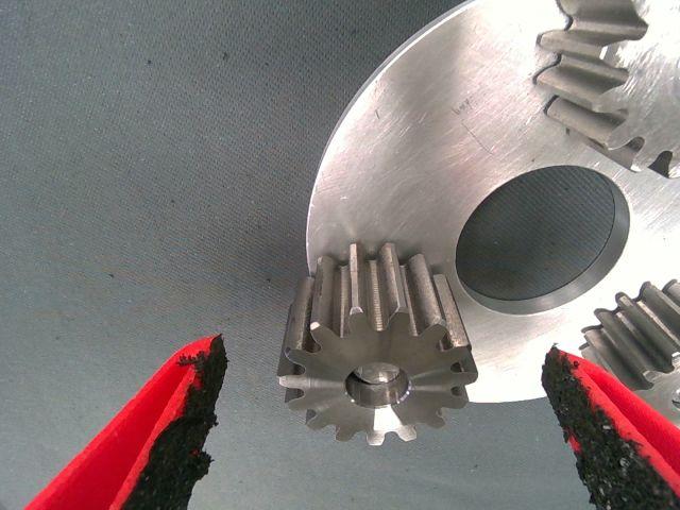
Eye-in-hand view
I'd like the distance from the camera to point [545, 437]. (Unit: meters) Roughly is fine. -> That's 0.18 meters.
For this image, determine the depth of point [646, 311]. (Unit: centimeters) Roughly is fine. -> 12 centimeters or so.
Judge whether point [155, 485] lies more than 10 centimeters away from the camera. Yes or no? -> no
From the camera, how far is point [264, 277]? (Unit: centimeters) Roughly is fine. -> It's roughly 13 centimeters from the lens.
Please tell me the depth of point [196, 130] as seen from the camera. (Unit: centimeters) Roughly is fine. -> The camera is 11 centimeters from point [196, 130].
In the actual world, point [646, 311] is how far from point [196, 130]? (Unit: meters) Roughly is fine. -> Roughly 0.14 meters in a straight line.
